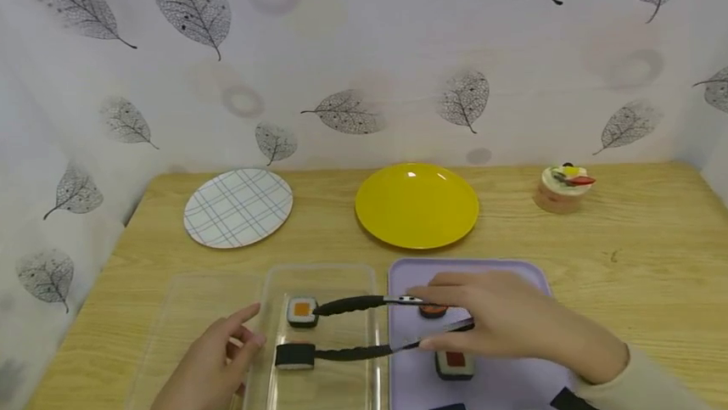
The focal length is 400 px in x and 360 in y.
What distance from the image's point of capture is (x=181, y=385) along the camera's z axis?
1.294 feet

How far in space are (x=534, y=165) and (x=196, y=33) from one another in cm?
61.2

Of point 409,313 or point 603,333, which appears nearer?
point 603,333

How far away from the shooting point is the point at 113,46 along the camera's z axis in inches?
21.98

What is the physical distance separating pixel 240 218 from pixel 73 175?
0.268 m

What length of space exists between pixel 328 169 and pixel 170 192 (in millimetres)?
316

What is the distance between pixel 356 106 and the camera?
2.135ft

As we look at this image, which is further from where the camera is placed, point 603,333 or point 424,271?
point 424,271

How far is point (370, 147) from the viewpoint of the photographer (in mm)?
717

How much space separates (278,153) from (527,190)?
445 millimetres

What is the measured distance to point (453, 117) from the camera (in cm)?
66.7

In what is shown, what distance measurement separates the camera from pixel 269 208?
70.9 centimetres

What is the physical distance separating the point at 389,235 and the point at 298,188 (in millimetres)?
200

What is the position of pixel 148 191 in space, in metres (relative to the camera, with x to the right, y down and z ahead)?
(-0.423, -0.028, 0.750)

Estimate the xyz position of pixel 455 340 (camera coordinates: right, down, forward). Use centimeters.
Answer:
(9.2, 15.1, 43.1)

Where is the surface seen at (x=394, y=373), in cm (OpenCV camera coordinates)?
(3.6, 23.1, 52.3)

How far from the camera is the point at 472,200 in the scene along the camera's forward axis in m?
0.665

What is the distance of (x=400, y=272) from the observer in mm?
610

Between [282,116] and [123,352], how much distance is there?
459 millimetres

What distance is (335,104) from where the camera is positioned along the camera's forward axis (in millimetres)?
649
